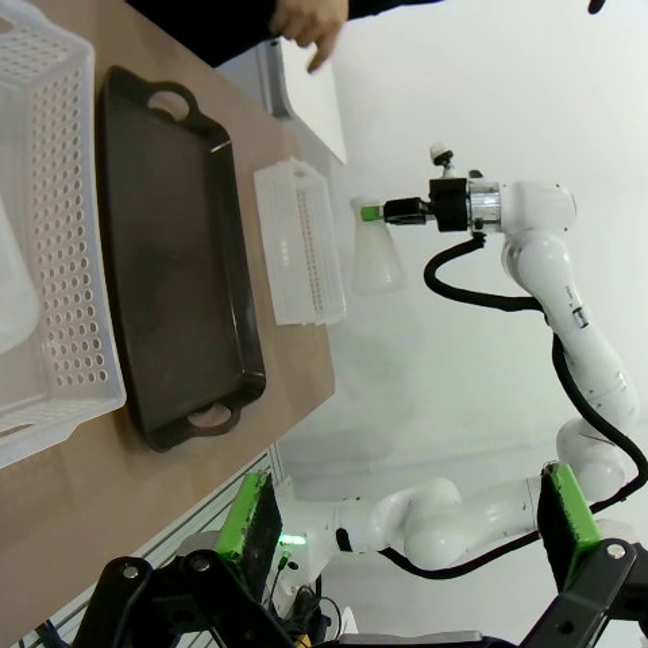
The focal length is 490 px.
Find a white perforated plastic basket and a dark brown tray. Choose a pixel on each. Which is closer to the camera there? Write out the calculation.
White perforated plastic basket: at (299, 235), depth ≈ 78.2 cm
Dark brown tray: at (172, 228), depth ≈ 52.5 cm
Comparison: 52.5 < 78.2
Answer: dark brown tray
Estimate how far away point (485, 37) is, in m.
1.51
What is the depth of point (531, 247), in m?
0.70
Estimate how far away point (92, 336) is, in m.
0.31
